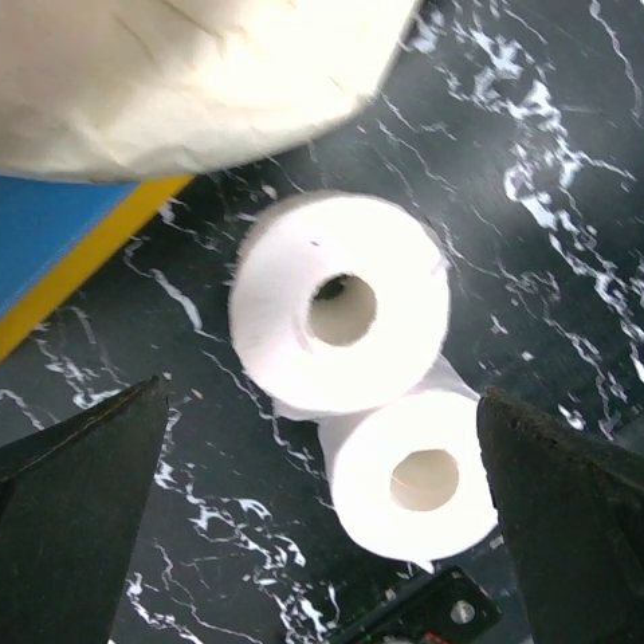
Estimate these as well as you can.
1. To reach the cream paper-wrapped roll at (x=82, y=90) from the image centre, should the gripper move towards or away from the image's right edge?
Away from
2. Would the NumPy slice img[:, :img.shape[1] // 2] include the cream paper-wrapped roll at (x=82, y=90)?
Yes
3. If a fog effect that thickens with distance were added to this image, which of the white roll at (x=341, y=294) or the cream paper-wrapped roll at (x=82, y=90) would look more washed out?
The white roll
